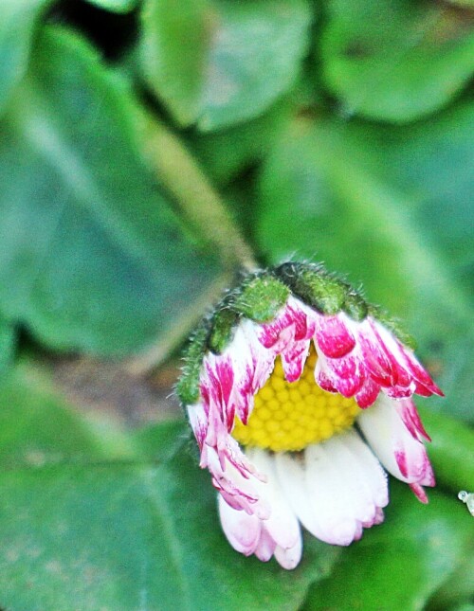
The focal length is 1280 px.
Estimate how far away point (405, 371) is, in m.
0.068
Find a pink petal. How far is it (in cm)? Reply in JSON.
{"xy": [395, 442], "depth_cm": 7.3}
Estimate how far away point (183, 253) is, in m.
0.082
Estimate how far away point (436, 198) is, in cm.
8.3
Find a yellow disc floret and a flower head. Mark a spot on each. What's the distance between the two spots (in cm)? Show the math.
Yellow disc floret: pixel (295, 412), depth ≈ 7.2 cm
Flower head: pixel (303, 410), depth ≈ 7.2 cm
Gap in the image plane ≈ 0.0 cm
Depth gap = 7.2 − 7.2 = 0.0 cm
Total distance = √(gap in the image plane² + depth gap²) = √(0.0² + 0.0²) = 0.0 cm
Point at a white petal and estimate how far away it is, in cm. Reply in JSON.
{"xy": [276, 501], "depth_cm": 7.4}
